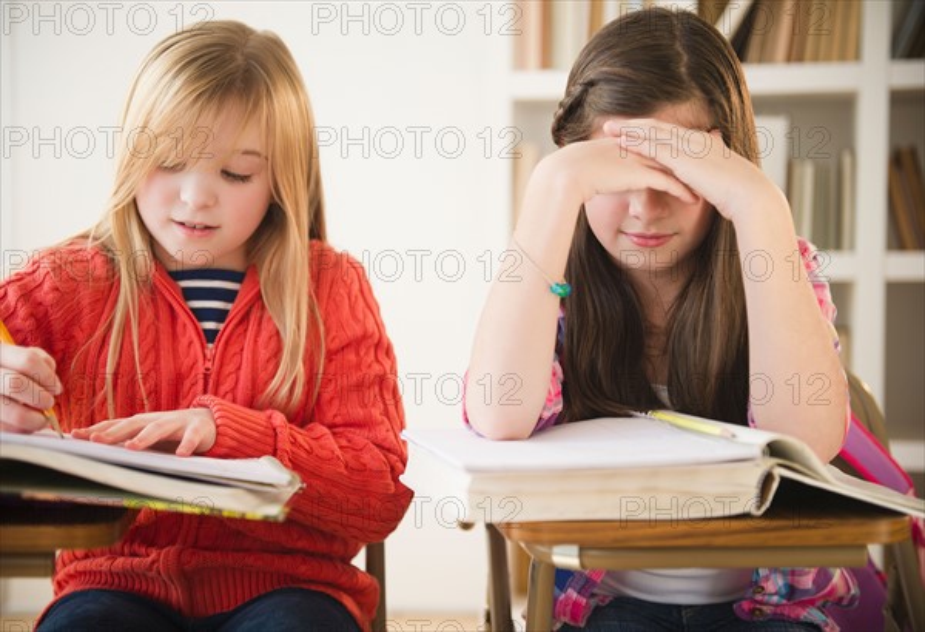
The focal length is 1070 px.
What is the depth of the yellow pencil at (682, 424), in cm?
91.0
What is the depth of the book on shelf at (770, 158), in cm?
209.2
